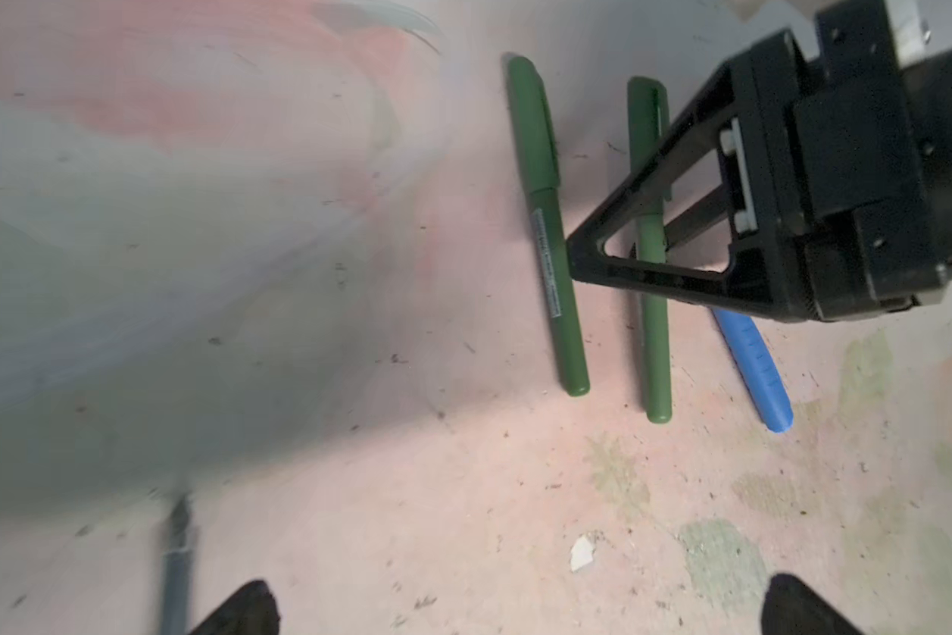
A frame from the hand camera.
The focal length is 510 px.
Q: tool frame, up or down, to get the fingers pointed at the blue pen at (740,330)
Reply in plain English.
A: Go down.
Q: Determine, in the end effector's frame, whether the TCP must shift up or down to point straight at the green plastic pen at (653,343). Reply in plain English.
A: Go down.
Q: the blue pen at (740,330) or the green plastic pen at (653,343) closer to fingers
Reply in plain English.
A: It's the green plastic pen.
